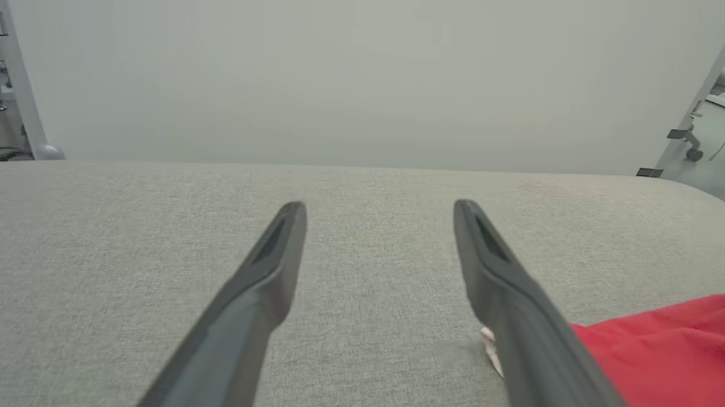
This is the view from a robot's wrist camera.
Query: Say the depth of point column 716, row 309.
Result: 29.7cm
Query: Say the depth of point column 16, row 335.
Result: 21.7cm
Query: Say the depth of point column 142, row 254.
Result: 28.3cm
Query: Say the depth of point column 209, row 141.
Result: 66.4cm
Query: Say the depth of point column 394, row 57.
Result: 61.2cm
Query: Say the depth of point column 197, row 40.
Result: 56.6cm
